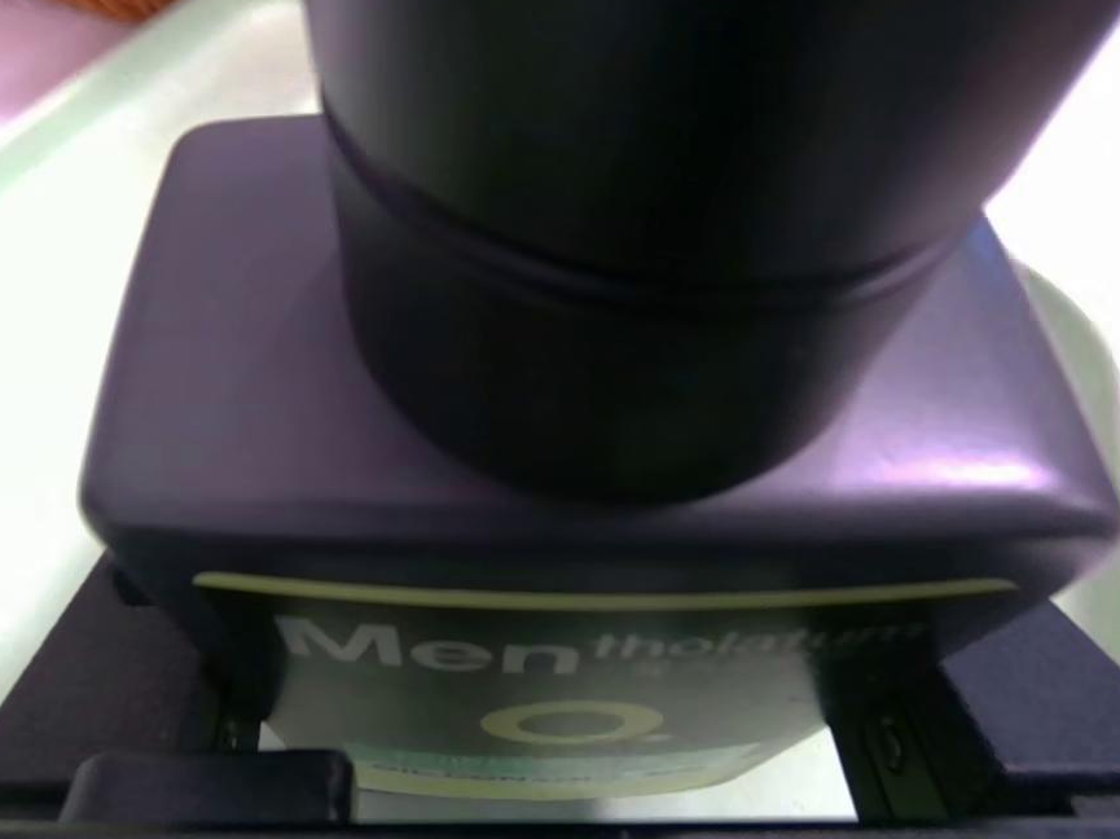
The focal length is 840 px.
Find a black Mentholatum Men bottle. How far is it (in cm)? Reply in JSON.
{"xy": [589, 455], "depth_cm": 6.5}
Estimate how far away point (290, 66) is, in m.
0.24
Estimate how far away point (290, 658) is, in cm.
9.0
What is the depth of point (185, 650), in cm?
10.2
